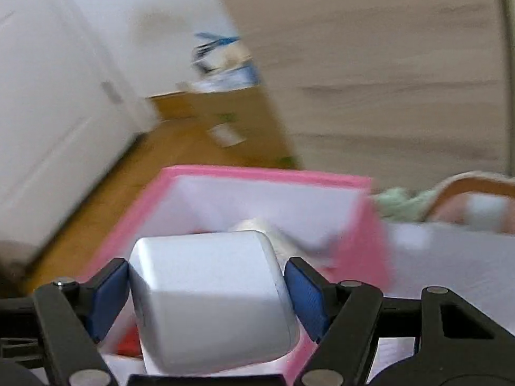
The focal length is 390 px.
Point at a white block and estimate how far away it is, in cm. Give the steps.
Location: (211, 300)
Opposite edges: (135, 315), (285, 283)
Size in the image = sqrt((285 - 135)^2 + (315 - 283)^2) = 153 px
Physical size: about 5.0 cm
Depth = focal length * physical size / size in the image = 390 * 5.0 / 153 = 12.7 cm
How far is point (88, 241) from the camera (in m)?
1.208
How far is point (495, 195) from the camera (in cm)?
52.3
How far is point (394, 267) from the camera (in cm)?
30.1
